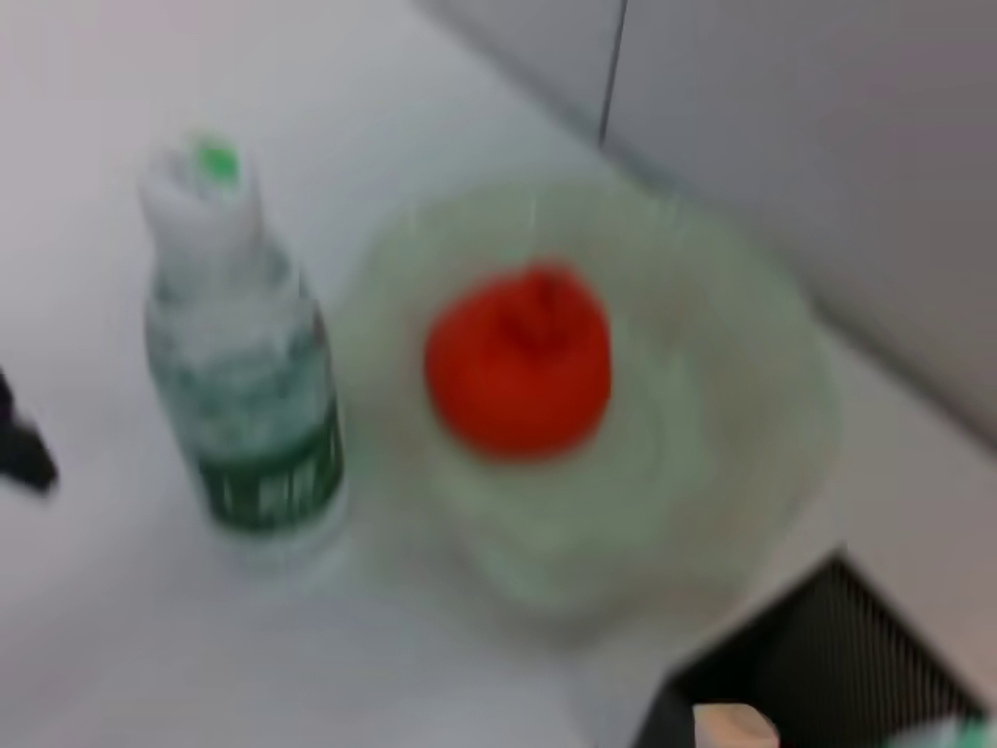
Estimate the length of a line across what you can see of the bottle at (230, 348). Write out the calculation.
True size ≈ 5.6 cm
Edges: (154, 374), (321, 319)
Size in pixels = sqrt((321 - 154)^2 + (374 - 319)^2) = 176 px
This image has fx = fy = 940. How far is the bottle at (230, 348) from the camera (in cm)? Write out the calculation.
Depth = focal length * true size / size in pixels = 940 * 5.6 / 176 = 29.9 cm
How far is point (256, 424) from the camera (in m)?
0.317
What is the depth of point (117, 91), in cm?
56.1
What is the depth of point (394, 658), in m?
0.369
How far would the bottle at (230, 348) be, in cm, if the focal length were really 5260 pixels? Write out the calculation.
Depth = focal length * true size / size in pixels = 5260 * 5.6 / 176 = 167.4 cm
